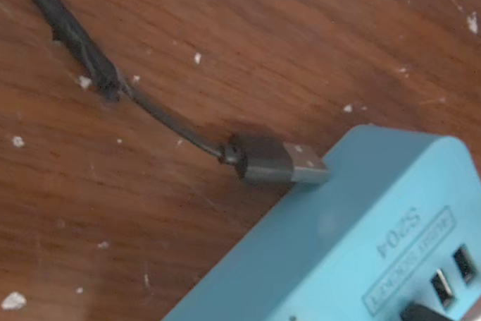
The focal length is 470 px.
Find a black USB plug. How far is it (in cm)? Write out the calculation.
Position in the image: (269, 161)
Edges: (222, 157), (322, 162)
Span in the image = √((322 − 222)² + (162 − 157)²) = 100 px
True span ≈ 2.9 cm
Distance = focal length × true span / span in the image = 470 × 2.9 / 100 = 13.6 cm
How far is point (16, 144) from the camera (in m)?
0.117
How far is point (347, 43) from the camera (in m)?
0.160
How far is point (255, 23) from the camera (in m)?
0.146
